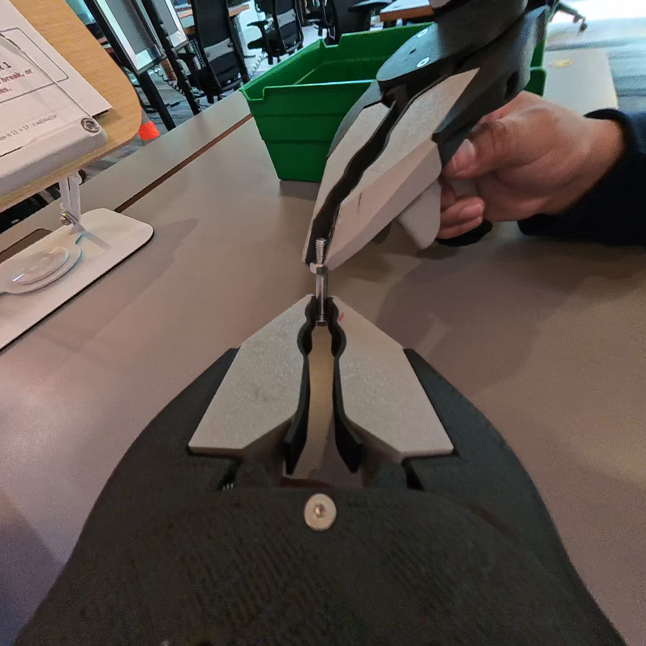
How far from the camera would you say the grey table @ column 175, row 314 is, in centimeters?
25.2 centimeters from the camera.

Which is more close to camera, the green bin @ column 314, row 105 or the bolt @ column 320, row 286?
The bolt is in front.

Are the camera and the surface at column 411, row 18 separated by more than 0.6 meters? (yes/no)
Yes.

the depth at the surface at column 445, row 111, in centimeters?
I'd say 11.0 centimeters.

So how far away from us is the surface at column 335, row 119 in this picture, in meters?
It's roughly 0.278 meters from the lens.

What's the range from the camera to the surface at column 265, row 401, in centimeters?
Roughly 7.6 centimeters from the viewpoint.

